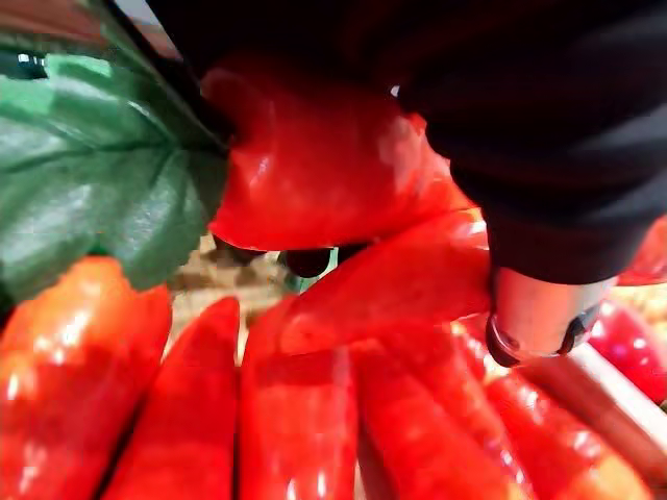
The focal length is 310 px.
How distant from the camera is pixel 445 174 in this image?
0.356 ft

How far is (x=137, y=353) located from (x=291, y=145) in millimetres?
124

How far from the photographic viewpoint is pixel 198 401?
0.141 meters

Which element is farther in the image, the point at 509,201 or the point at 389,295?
the point at 389,295

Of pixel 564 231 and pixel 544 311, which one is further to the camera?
pixel 544 311

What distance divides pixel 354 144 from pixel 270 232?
0.034 m

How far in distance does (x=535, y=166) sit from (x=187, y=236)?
0.073 meters

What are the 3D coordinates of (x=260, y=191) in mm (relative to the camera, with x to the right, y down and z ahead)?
(-21, -18, 81)

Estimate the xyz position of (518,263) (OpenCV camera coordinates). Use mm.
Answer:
(40, 1, 72)

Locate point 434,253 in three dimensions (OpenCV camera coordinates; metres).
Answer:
(0.031, -0.002, 0.106)

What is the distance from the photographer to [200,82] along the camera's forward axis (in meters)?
0.078

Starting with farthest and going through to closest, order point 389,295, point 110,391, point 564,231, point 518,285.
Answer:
1. point 110,391
2. point 389,295
3. point 518,285
4. point 564,231

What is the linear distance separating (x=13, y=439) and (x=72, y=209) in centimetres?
10.8

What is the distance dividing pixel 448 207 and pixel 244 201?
0.249 ft

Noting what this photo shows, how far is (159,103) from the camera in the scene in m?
0.068

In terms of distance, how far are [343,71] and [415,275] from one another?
6.4cm

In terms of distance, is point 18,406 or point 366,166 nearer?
point 366,166

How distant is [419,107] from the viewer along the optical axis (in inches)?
2.43

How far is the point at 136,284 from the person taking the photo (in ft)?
0.239

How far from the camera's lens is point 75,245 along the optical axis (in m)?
0.062

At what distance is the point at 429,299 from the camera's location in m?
0.105

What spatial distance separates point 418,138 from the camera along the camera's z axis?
9.6cm

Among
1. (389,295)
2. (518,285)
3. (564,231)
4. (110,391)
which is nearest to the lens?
(564,231)
